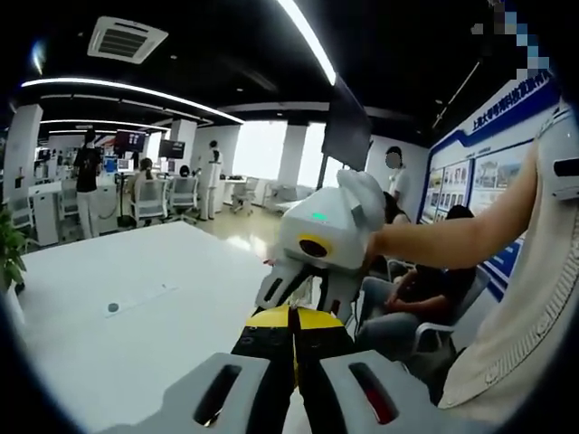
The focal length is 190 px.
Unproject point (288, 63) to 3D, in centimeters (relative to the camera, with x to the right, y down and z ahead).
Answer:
(-8.4, -245.3, 234.2)

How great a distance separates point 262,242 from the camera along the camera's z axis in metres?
3.154

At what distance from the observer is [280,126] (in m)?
5.101

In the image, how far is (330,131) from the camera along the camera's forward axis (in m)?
0.679

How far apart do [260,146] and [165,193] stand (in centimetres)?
363.6

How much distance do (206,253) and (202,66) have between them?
337.3cm

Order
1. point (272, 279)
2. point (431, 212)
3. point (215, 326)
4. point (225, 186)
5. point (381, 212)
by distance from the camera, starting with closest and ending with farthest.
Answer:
point (381, 212) → point (272, 279) → point (215, 326) → point (431, 212) → point (225, 186)

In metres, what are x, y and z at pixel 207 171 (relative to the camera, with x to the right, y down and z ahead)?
(-1.660, -0.884, 3.377)

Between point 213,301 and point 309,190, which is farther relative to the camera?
point 309,190

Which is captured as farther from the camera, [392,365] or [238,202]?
[238,202]

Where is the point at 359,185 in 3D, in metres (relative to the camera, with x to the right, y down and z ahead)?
(0.055, -0.026, 0.150)

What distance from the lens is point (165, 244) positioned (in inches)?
31.20

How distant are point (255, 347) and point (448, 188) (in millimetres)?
3367

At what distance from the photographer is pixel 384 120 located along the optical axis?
11.668 ft

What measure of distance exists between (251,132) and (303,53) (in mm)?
3687

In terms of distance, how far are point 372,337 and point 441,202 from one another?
9.342 feet

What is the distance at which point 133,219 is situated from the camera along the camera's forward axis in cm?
214.1

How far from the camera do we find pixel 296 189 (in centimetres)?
489.1

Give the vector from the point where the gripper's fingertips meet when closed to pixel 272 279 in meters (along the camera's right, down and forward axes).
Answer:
(-0.018, 0.011, 0.057)

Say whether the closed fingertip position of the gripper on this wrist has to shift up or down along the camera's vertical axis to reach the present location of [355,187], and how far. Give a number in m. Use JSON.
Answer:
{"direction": "up", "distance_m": 0.075}

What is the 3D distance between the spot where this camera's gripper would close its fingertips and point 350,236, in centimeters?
5.7

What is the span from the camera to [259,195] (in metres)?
5.309

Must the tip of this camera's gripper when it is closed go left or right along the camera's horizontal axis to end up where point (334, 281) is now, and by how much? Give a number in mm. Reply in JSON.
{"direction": "right", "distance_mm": 41}

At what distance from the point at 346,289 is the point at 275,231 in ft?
12.106

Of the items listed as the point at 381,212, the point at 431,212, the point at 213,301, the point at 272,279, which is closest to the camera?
the point at 381,212

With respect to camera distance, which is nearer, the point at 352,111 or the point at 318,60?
the point at 352,111

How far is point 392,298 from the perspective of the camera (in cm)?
99.3
